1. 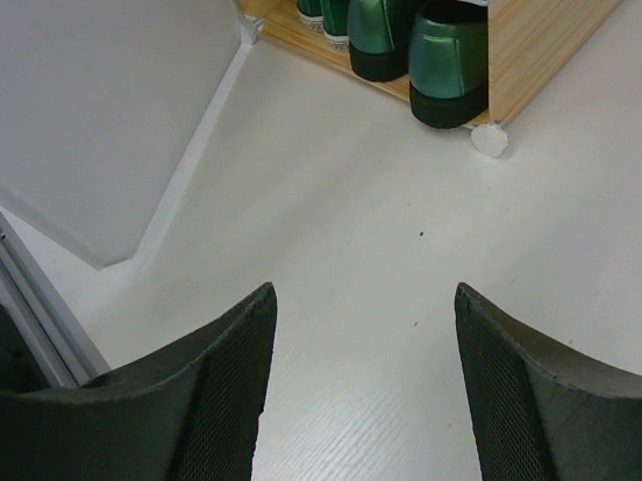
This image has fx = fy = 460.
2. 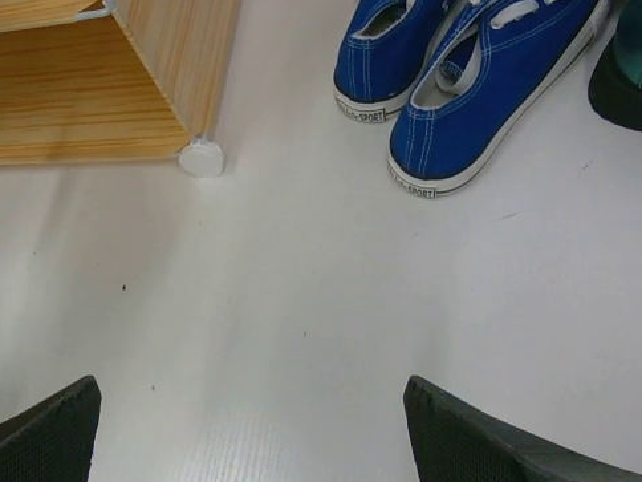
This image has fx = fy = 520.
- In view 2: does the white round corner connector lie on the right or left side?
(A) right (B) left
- B
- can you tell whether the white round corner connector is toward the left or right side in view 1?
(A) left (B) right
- B
